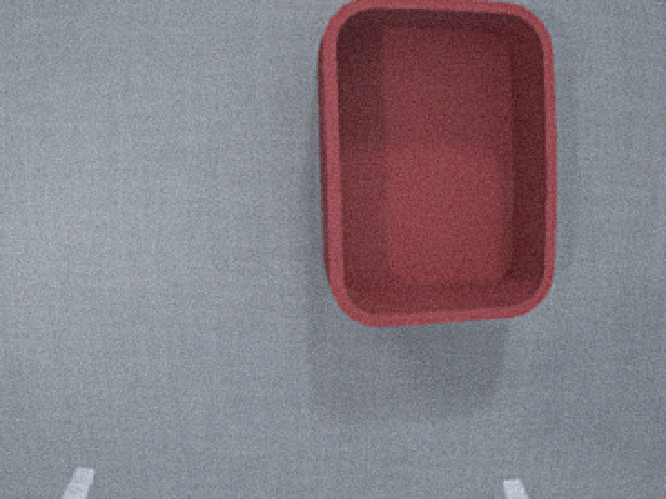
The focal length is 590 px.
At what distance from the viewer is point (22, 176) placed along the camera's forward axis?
20.0 cm

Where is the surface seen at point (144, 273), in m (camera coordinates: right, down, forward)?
(-0.070, 0.009, 0.210)

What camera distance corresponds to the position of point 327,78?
17.3 cm

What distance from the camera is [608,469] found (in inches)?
9.59

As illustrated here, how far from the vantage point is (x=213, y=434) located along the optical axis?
223mm

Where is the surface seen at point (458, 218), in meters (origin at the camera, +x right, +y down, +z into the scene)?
(0.046, -0.011, 0.214)

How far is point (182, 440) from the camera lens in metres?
0.223

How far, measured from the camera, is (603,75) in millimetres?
213

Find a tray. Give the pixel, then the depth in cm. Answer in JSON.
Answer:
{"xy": [438, 160], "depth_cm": 21.0}

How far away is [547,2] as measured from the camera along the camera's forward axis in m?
0.206

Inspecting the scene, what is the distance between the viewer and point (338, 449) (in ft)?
0.751
